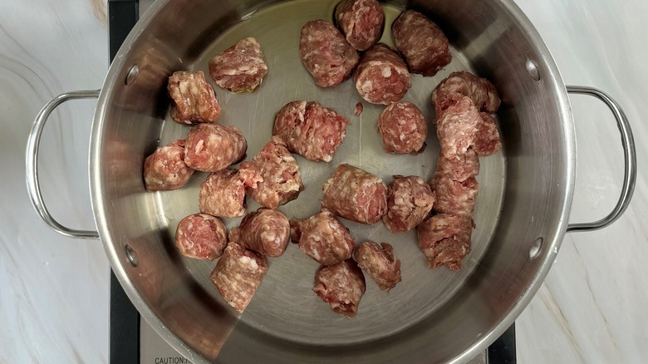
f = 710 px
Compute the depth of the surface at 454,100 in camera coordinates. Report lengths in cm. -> 48.7
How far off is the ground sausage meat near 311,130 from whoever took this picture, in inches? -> 19.3
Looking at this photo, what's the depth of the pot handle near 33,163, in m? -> 0.431
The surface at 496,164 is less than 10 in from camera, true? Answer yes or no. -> no
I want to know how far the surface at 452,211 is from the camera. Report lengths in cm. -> 50.0
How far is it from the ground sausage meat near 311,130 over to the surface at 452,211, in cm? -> 11.5
